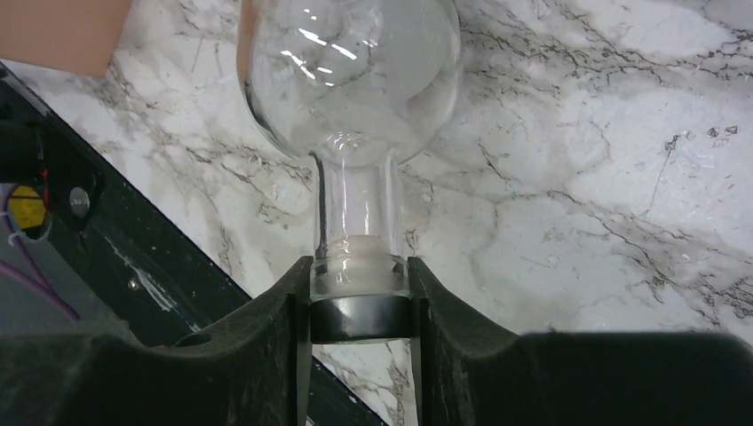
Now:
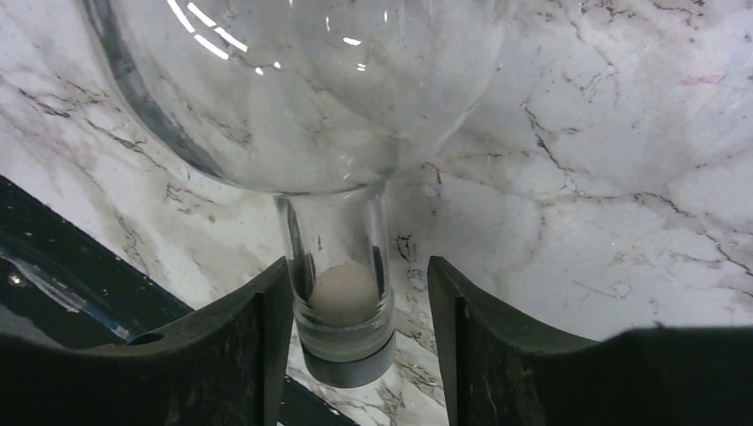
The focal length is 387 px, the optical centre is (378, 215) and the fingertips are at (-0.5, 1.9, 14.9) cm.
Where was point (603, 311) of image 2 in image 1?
[544, 278]
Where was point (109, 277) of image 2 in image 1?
[201, 280]
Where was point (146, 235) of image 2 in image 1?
[237, 242]
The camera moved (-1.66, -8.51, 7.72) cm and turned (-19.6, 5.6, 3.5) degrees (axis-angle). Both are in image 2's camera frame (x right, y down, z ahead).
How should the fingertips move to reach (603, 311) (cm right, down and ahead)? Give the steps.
Same point in image 1: (544, 278)
Lens distortion: small
Without the rotation = (544, 278) rotated by (19.6, -5.6, -3.5) degrees = (501, 135)
Shift in y = 135 - 311 = -176 px
Pixels from centre = 135 - 215 = -80 px
Depth = (focal length · move down - pixels from centre · move ahead) / shift = (387 · (-8.51) - (-80) · 7.72) / (-176) = (-3293.37 - (-617.6)) / (-176) = -2675.77 / (-176) = 15.2 cm
Right of the camera = (x - centre x) · depth / focal length = (603 - 378) · 15.2 / 387 = 8.8 cm
Down from the camera = (y - centre y) · depth / focal length = (311 - 215) · 15.2 / 387 = 3.8 cm
From the fingertips = (right, down, depth) - fingertips = (8.8, 3.8, 15.2) - (-0.5, 1.9, 14.9) = (9.3, 1.9, 0.3) cm
Between the fingers? no
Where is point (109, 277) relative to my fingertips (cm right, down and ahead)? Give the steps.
Same point in image 1: (201, 280)
Lens distortion: small
Without the rotation = (201, 280) rotated by (19.6, -5.6, -3.5) degrees = (154, 159)
Shift in y = 159 - 277 = -118 px
Pixels from centre = 159 - 215 = -56 px
Depth = (focal length · move down - pixels from centre · move ahead) / shift = (387 · (-8.51) - (-56) · 7.72) / (-118) = (-3293.37 - (-432.32)) / (-118) = -2861.05 / (-118) = 24.2 cm
Right of the camera ≈ -17.1 cm
Down from the camera ≈ 3.9 cm
From the fingertips = (right, down, depth) - fingertips = (-17.1, 3.9, 24.2) - (-0.5, 1.9, 14.9) = (-16.6, 2.0, 9.3) cm
Between the fingers? no
